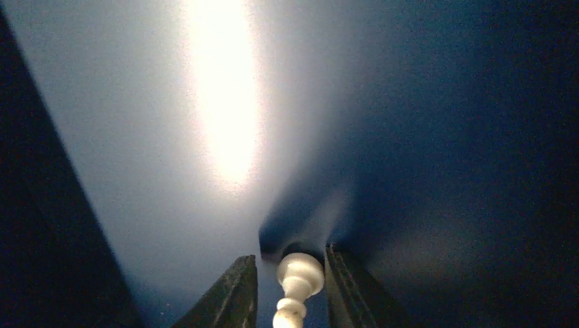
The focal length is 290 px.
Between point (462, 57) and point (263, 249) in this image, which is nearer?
point (462, 57)

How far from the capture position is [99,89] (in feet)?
0.28

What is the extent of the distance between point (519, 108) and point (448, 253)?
0.04 meters

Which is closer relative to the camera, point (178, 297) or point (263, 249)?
point (263, 249)

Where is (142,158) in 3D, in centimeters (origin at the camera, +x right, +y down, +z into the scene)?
(-4.8, -0.3, 9.4)

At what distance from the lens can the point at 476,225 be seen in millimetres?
77

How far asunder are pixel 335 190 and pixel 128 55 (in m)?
0.07

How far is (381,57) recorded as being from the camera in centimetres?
6.4

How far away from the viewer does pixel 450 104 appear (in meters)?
0.07

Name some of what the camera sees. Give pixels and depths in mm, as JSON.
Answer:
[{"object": "blue tray", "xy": [444, 137], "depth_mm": 68}]

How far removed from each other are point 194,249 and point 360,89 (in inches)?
3.22

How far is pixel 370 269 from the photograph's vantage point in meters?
0.09

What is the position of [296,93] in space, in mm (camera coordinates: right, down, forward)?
(1, -18, 73)

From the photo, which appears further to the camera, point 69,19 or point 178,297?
point 178,297

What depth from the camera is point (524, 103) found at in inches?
2.43

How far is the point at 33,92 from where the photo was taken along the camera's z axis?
92mm

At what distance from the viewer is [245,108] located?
0.08m

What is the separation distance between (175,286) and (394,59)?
0.12m
